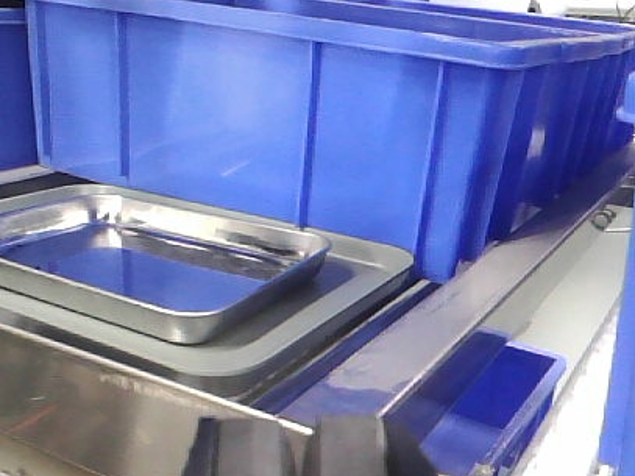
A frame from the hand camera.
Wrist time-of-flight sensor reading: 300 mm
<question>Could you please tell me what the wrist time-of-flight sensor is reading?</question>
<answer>It reads 300 mm.</answer>
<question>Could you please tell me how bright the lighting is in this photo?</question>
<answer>The scene is brightly lit, with some areas towards the right looking washed out.</answer>
<question>Between the spot at (631, 325) and the larger grey tray near (303, 319), what's the distance? Use a full sentence.</question>
<answer>The distance from the spot at (631, 325) to the larger grey tray near (303, 319) is 19.7 cm.</answer>
<question>What's the range from the camera to the larger grey tray near (303, 319)? Use a full sentence.</question>
<answer>Along the camera's viewing axis, the larger grey tray near (303, 319) is 44.1 cm out.</answer>
<question>Tell me by how much the spot at (64, 404) is farther from the camera than the spot at (631, 325). Use a full sentence.</question>
<answer>Relative to the spot at (631, 325), the spot at (64, 404) is further back by 7.7 cm.</answer>
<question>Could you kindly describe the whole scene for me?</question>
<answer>Two shiny metal trays, one resting on the other, sit on a metal shelf beside blue plastic bins. Another blue container can be seen lower down, past the edge of the shelf. The dark tips of a gripper show at the bottom of the picture.</answer>
<question>What is the depth value of the spot at (429, 231)? Tell me briefly.</question>
<answer>The depth of the spot at (429, 231) is 54.5 cm.</answer>
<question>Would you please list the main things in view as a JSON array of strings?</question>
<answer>["blue plastic bins", "metal trays", "metal shelf", "dark gripper fingers"]</answer>
